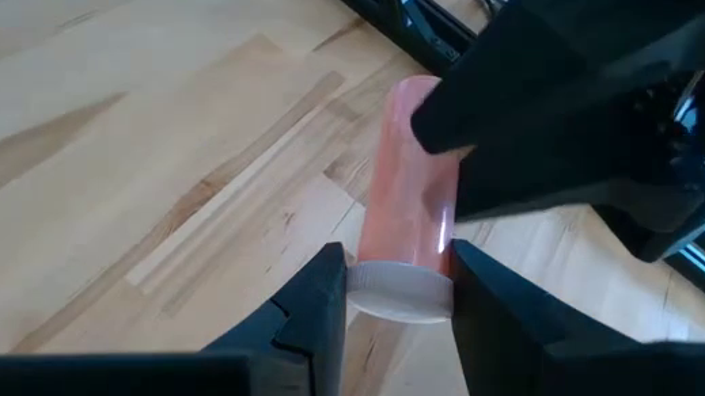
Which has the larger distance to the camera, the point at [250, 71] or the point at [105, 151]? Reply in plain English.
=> The point at [250, 71] sits farther back.
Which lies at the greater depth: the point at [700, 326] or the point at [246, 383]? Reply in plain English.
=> The point at [700, 326], it's more distant.
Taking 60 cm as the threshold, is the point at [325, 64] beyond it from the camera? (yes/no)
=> no
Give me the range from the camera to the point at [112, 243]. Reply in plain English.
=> Approximately 28 cm.
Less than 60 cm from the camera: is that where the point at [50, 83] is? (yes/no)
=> yes
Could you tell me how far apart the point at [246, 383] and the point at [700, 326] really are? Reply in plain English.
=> ~52 cm
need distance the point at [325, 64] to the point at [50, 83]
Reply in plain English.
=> About 22 cm.
